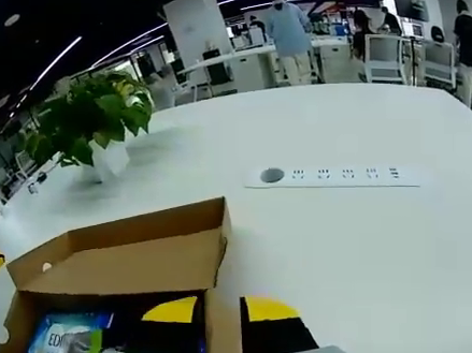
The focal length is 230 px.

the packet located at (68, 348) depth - 138 mm
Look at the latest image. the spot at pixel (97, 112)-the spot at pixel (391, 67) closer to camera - The spot at pixel (97, 112)
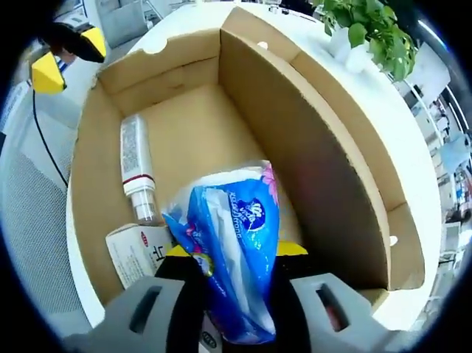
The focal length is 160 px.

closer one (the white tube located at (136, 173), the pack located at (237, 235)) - The pack
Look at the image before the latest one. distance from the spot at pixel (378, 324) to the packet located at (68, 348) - 324 mm
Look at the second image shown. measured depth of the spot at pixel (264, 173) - 95 mm
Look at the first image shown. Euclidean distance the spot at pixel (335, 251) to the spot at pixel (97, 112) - 539 mm
